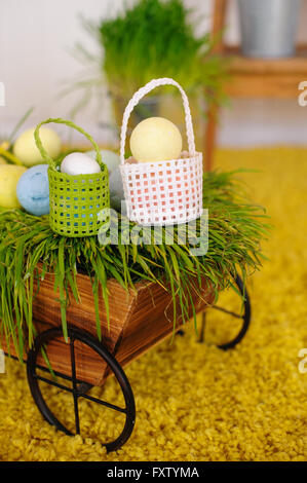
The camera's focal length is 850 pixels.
Looking through the camera, the yellow easter egg near (x=155, y=141) is about 748 millimeters away.
The range from the camera to the green woven basket near (x=76, y=193) is 726 millimeters.
Looking through the camera, the white woven basket near (x=163, y=177) is about 736 millimeters away.
Along the camera's viewing axis, the blue easter egg near (x=34, y=190) is 779 millimeters out.
